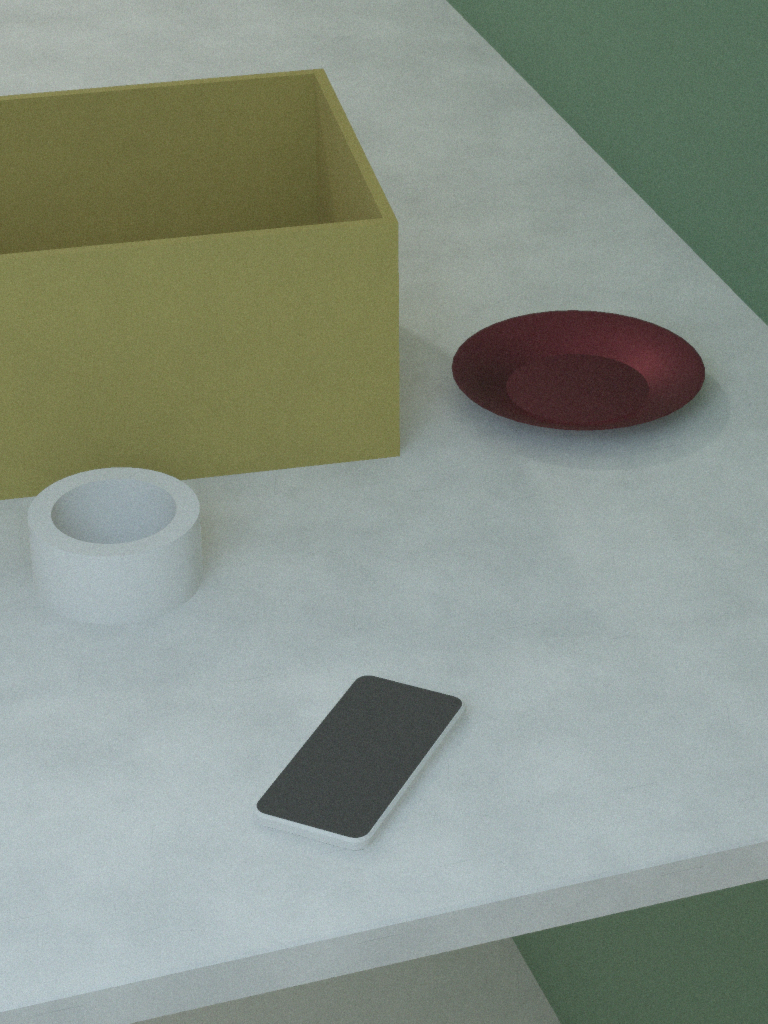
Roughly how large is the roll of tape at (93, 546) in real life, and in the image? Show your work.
Real size ≈ 10.3 cm
Opposite edges: (30, 550), (201, 541)
Size in pixels = sqrt((201 - 30)^2 + (550 - 541)^2) = 171 px
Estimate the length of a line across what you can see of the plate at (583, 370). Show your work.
Real size ≈ 17.2 cm
Opposite edges: (452, 370), (704, 370)
Size in pixels = 704 - 452 = 252 px
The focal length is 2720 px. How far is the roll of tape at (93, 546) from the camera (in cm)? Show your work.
Distance from the camera = focal length * real size / size in pixels = 2720 * 10.3 / 171 = 163.8 cm
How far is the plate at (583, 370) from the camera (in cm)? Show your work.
Distance from the camera = focal length * real size / size in pixels = 2720 * 17.2 / 252 = 185.7 cm
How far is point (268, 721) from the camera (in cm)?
154.6
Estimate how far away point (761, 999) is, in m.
2.191
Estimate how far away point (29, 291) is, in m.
1.685
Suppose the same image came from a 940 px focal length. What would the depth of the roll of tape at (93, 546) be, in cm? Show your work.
Distance from the camera = focal length * real size / size in pixels = 940 * 10.3 / 171 = 56.6 cm
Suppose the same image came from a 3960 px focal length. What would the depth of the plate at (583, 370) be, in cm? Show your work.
Distance from the camera = focal length * real size / size in pixels = 3960 * 17.2 / 252 = 270.3 cm
